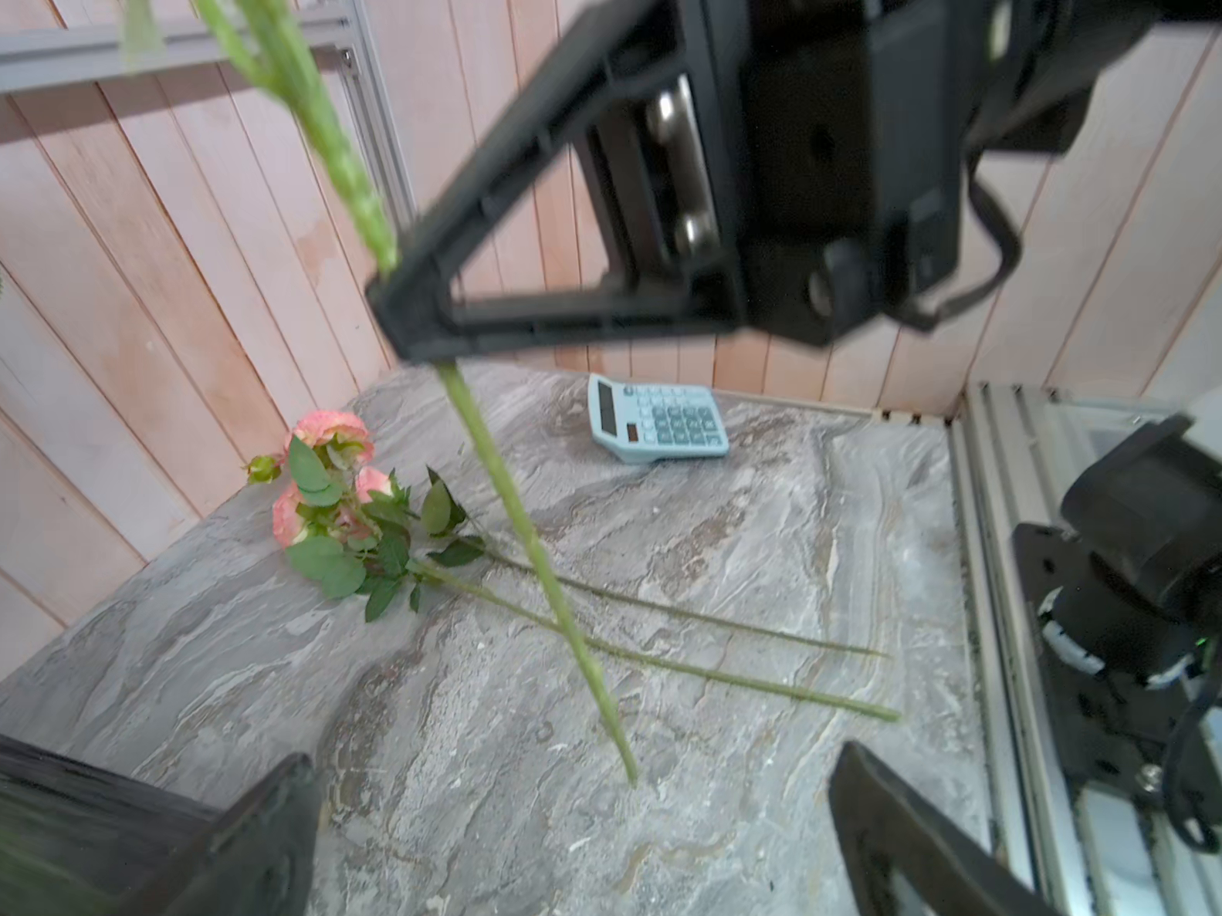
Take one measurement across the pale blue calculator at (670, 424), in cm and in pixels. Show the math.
Physical span ≈ 14.3 cm
Endpoints: (590, 415), (724, 431)
Apparent span = sqrt((724 - 590)^2 + (431 - 415)^2) = 135 px
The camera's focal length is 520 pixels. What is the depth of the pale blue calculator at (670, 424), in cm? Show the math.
Depth = focal length * physical span / apparent span = 520 * 14.3 / 135 = 55.1 cm
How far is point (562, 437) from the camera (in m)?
0.588
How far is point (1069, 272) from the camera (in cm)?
49.1
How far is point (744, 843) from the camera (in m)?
0.294
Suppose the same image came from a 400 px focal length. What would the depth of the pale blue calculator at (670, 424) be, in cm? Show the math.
Depth = focal length * physical span / apparent span = 400 * 14.3 / 135 = 42.4 cm
